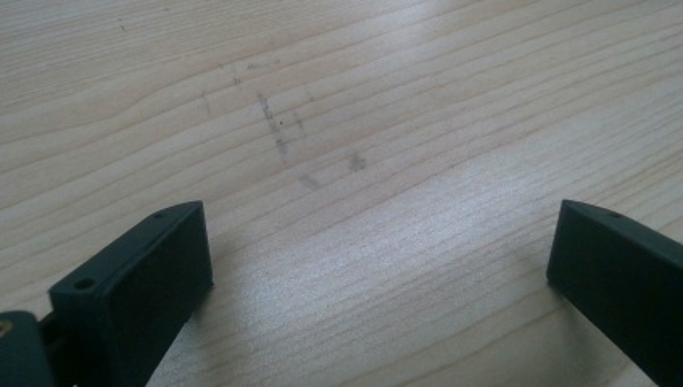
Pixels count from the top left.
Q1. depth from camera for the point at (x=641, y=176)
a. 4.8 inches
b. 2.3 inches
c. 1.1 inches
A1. a. 4.8 inches

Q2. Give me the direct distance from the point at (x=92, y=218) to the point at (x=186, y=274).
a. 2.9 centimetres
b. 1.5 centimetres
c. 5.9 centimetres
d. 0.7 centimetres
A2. c. 5.9 centimetres

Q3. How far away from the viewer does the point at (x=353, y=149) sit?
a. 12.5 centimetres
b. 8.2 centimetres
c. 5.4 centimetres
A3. a. 12.5 centimetres

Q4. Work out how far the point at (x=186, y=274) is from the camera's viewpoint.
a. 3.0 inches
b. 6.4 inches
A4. a. 3.0 inches

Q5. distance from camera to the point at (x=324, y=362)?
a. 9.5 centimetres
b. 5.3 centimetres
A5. a. 9.5 centimetres

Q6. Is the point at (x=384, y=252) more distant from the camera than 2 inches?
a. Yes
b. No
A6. a. Yes

